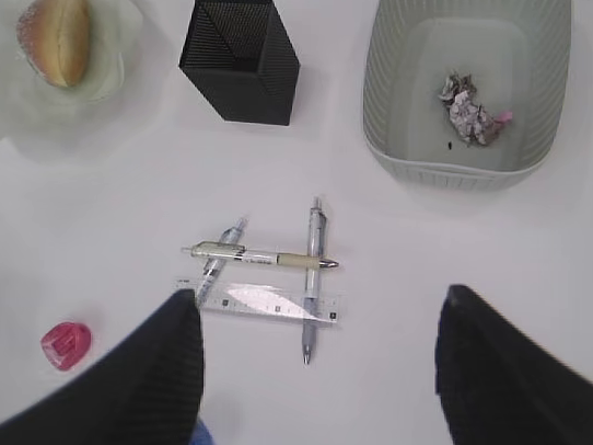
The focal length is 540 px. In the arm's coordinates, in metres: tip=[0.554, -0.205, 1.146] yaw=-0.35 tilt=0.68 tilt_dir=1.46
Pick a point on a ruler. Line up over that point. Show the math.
Ruler: pixel (269, 303)
Where the gripper would land: (387, 312)
Gap right in the image: about -0.106 m
Gap up in the image: about 0.009 m
Image right, in the arm's axes = (cos(yaw), sin(yaw)) = (cos(-0.35), sin(-0.35)) = (0.939, -0.343)
Image up, in the arm's axes = (-sin(yaw), cos(yaw)) = (0.343, 0.939)
Move = gap right * image right + gap up * image up = -0.106 * (0.939, -0.343) + 0.009 * (0.343, 0.939) = (-0.096, 0.045) m
Goal = tip + move = (0.554, -0.205) + (-0.096, 0.045) = (0.458, -0.160) m
Distance to move = sqrt((-0.096)^2 + 0.045^2) = 0.106 m
Lined up before moving (within 0.02 m)? 0.106 >= 0.02, so no
